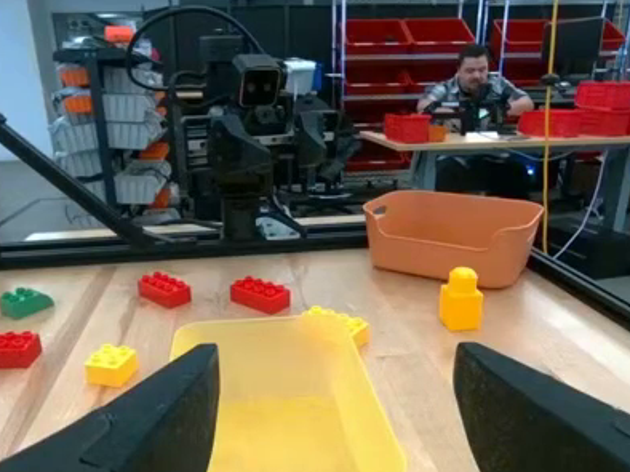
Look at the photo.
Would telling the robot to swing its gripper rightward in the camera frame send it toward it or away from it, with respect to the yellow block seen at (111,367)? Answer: away from it
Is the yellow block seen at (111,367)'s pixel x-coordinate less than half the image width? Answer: yes
